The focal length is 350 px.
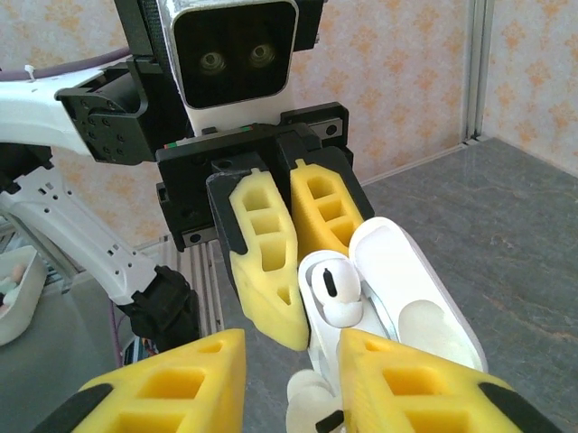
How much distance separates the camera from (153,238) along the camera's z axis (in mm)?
827

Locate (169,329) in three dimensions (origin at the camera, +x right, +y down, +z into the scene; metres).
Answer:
(-0.177, 0.167, 0.505)

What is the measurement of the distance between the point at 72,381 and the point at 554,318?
724 mm

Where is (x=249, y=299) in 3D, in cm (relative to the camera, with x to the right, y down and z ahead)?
(-1.5, 3.0, 12.5)

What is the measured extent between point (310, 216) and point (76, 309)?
73.9 centimetres

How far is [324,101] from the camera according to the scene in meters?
0.77

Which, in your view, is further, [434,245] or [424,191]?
[424,191]

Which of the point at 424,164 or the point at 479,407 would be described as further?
the point at 424,164

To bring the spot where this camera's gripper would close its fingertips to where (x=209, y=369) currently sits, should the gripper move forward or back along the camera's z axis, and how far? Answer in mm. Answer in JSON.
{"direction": "back", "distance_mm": 24}

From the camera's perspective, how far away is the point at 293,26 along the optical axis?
0.393 ft

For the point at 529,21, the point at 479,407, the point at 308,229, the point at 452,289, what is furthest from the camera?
the point at 529,21

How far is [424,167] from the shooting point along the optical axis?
0.80 meters

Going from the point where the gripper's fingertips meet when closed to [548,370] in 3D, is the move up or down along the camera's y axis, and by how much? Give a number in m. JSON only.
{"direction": "down", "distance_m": 0.152}

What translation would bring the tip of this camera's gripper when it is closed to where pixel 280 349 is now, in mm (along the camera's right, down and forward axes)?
(-19, 168, 432)

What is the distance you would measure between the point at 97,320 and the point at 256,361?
348 mm

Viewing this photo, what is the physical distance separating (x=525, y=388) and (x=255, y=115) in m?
0.45

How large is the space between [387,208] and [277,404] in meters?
0.42

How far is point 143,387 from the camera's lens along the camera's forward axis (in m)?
0.07

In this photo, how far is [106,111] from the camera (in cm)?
25.1

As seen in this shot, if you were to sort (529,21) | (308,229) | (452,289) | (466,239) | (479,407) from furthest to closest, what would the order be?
(529,21)
(466,239)
(452,289)
(308,229)
(479,407)

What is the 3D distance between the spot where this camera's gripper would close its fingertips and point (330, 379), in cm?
2.2

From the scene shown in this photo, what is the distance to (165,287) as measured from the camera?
1.645ft

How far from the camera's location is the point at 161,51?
8.16 inches

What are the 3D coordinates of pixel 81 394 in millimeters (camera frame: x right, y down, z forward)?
(-37, 32, 61)

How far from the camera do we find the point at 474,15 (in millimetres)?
735

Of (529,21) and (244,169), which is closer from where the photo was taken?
(244,169)

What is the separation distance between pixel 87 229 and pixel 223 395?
440mm
